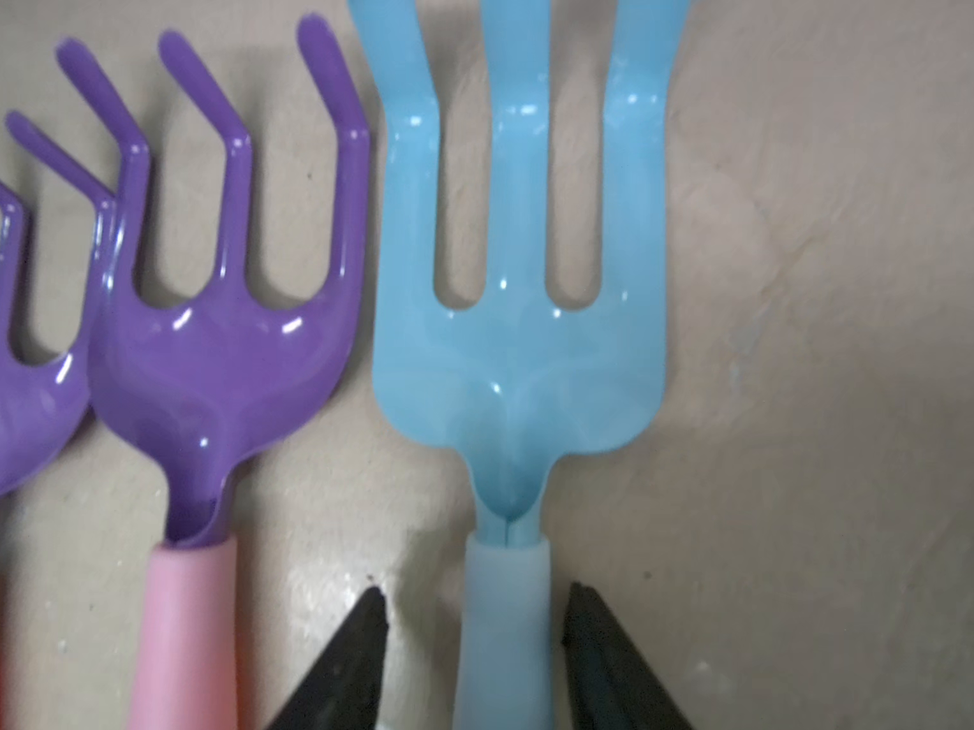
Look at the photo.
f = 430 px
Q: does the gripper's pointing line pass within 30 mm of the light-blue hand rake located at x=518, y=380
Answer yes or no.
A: No
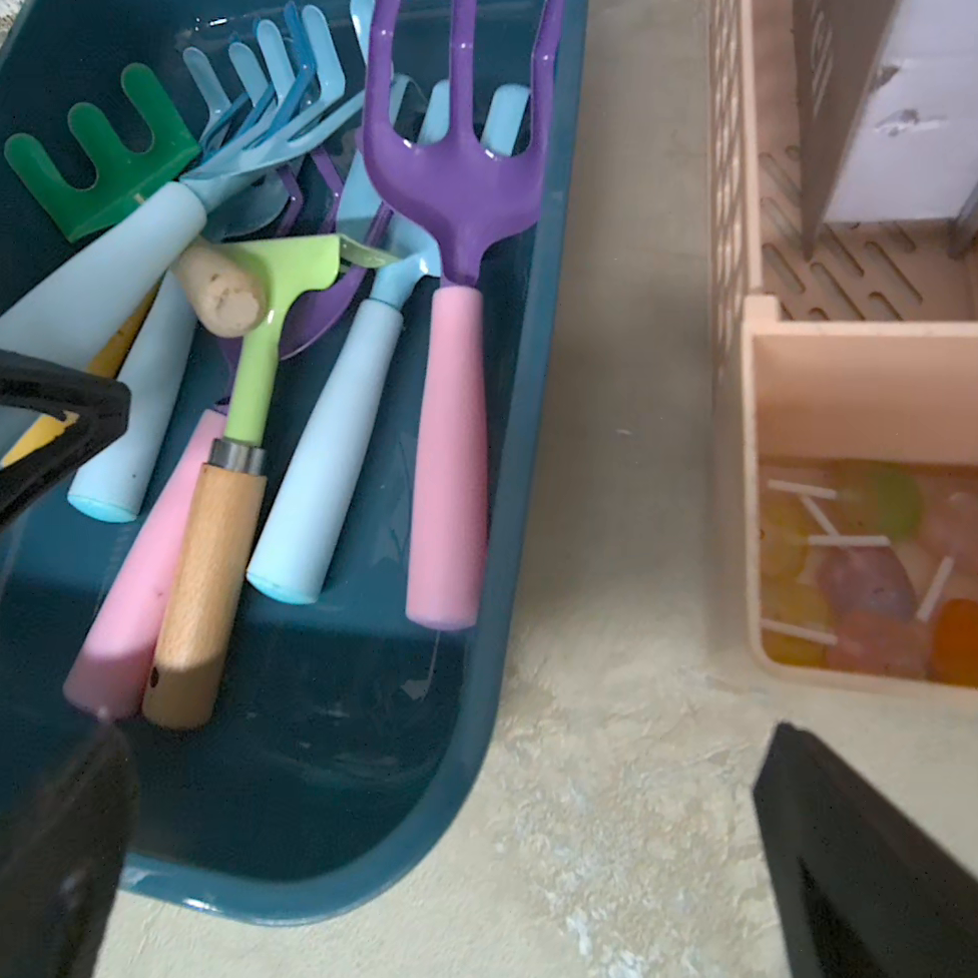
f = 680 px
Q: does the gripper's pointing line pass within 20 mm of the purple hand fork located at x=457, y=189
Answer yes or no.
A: No
